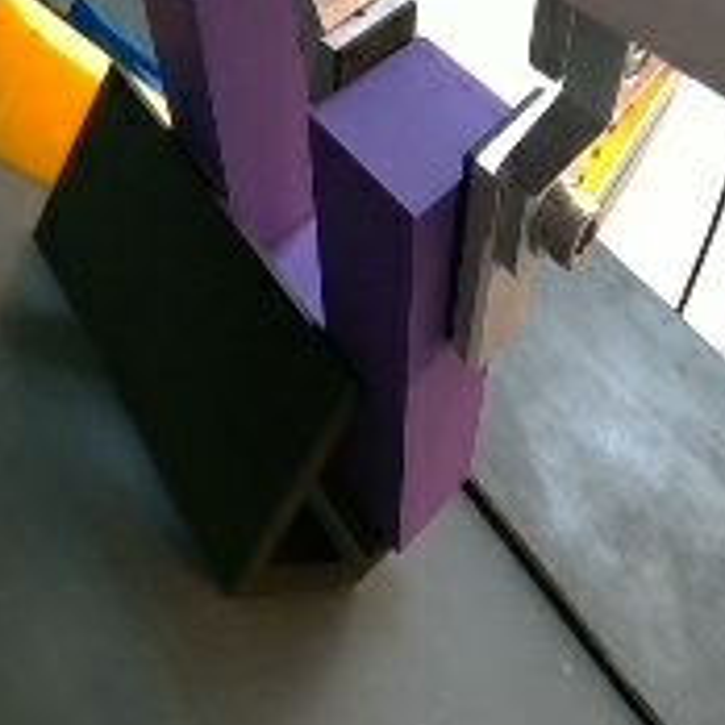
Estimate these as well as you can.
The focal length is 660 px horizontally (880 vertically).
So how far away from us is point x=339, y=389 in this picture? 14.3 centimetres
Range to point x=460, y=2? 66.5 centimetres
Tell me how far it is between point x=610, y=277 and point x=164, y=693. 41.5 centimetres
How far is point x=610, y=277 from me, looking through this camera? 46.2 centimetres
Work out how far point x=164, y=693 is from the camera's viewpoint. 11.7 centimetres
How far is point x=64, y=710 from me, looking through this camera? 10.1 centimetres
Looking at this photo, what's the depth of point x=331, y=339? 14.9 centimetres
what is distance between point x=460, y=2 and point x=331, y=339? 59.2 centimetres
